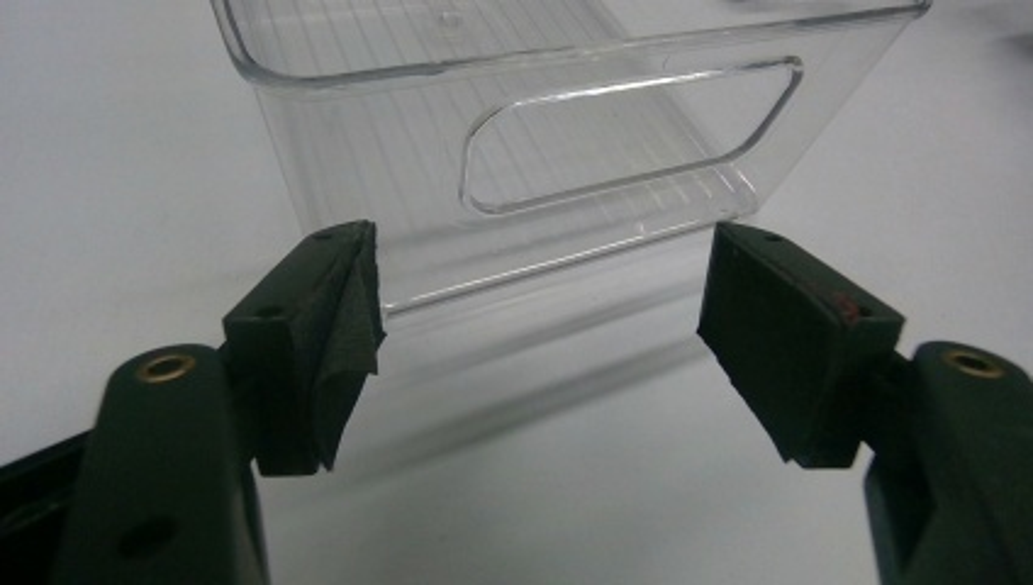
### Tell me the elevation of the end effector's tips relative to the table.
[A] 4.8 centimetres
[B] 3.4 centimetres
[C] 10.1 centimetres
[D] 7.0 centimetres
[A] 4.8 centimetres

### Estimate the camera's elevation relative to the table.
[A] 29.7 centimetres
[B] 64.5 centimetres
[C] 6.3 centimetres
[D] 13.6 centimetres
[D] 13.6 centimetres

